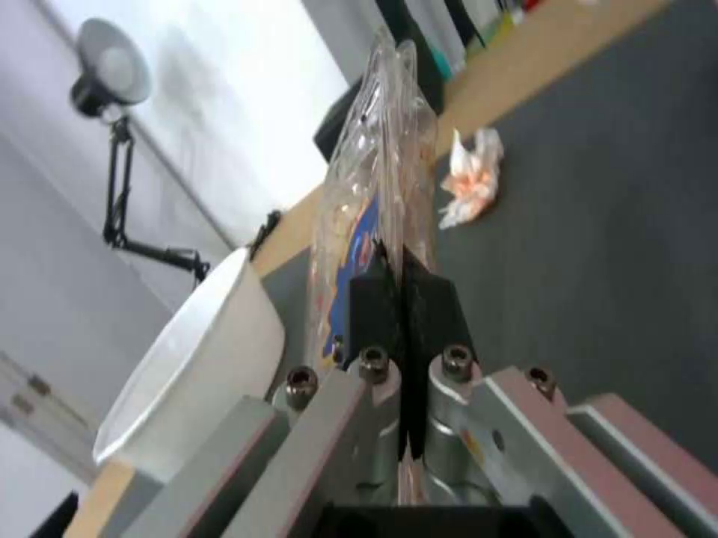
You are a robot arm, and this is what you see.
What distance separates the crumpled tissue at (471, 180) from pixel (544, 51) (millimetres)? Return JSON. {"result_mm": 204}
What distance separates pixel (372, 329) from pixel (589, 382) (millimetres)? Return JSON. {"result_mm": 143}
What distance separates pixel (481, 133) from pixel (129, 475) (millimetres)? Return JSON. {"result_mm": 590}
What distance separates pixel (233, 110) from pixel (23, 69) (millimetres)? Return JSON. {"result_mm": 571}
